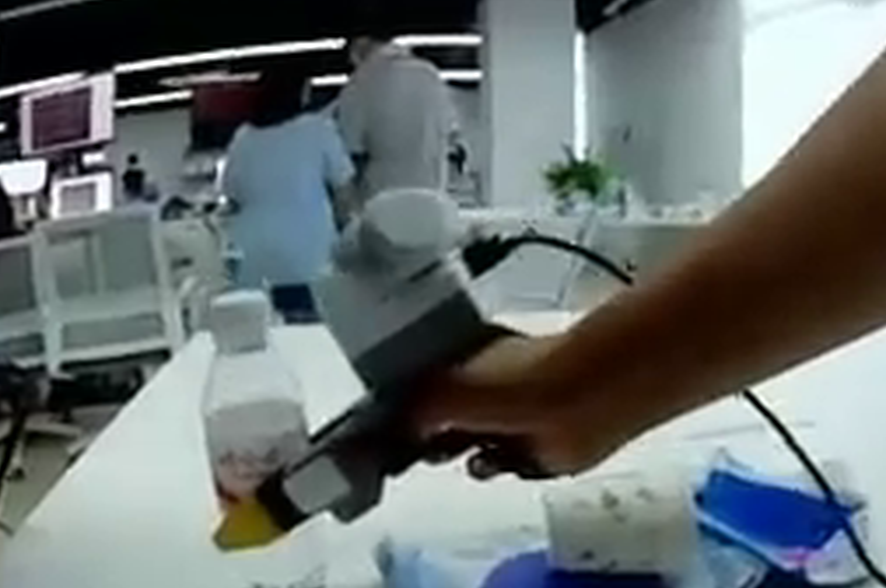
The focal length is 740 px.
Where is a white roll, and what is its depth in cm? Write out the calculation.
Pixel: (618, 523)
Edges: (548, 526), (695, 526)
Size in pixels = 695 - 548 = 147 px
Actual size: about 8.4 cm
Depth = focal length * actual size / size in pixels = 740 * 8.4 / 147 = 42.3 cm
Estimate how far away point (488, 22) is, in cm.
556.2
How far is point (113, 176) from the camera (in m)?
3.22
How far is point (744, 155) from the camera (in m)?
4.44
